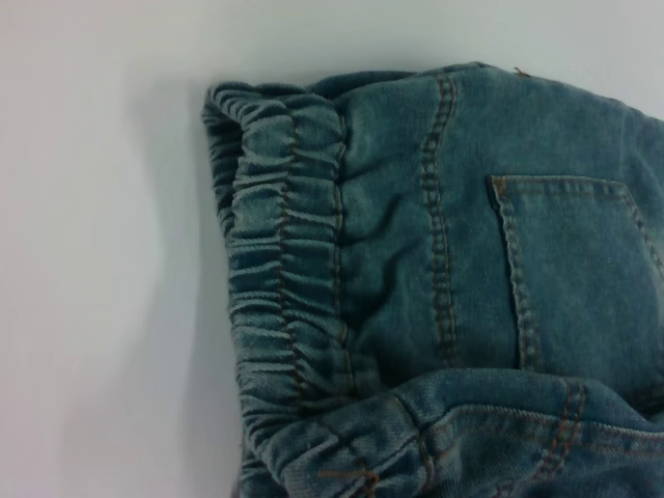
Prompt: Could you check which is nearer to the camera, the spot at x=332, y=138 or the spot at x=70, y=277?
Response: the spot at x=70, y=277

Prompt: For this image, determine the depth of the spot at x=22, y=36.
Response: 0.198 metres

Prompt: depth of the spot at x=89, y=285
Response: 0.191 metres

